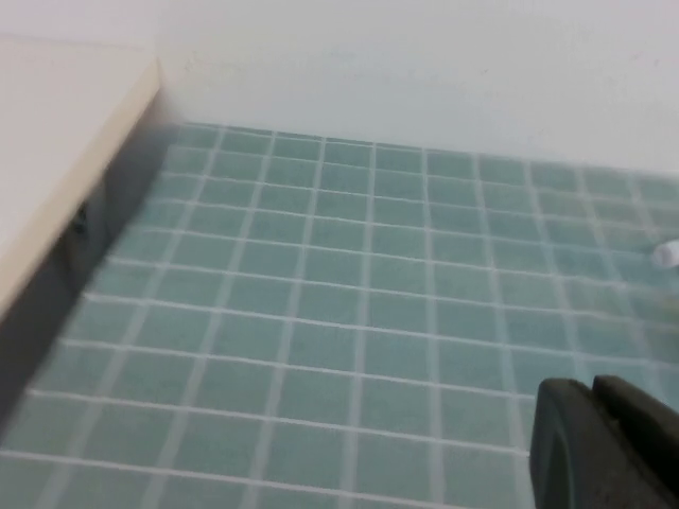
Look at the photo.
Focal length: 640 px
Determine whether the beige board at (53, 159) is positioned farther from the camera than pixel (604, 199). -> Nope
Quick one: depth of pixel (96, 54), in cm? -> Approx. 57.7 cm
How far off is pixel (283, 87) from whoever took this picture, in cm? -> Approx. 59.5 cm
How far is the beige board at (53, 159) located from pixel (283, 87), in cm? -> Approx. 22.6 cm
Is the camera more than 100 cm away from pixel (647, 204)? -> Nope
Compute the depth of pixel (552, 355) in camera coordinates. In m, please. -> Approx. 0.423 m
